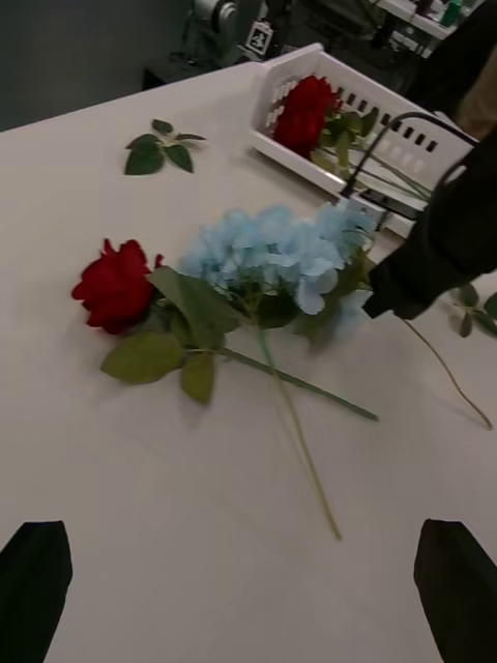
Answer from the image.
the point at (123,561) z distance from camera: 10.7in.
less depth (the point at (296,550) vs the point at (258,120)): The point at (296,550).
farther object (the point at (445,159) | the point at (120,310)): The point at (445,159).
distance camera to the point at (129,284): 13.5in.
